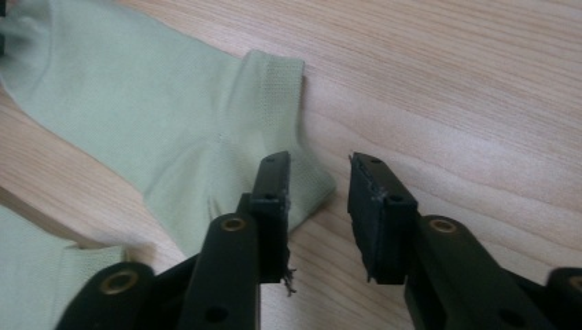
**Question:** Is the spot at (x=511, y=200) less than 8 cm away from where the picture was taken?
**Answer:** No

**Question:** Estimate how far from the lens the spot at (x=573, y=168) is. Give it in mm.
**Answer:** 121 mm

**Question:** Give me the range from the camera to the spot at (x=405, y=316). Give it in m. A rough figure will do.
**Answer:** 0.12 m

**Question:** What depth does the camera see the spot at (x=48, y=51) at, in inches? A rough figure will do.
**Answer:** 6 in

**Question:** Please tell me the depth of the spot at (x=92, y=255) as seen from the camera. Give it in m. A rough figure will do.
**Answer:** 0.10 m

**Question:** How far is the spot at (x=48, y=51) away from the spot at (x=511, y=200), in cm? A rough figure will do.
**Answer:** 23 cm

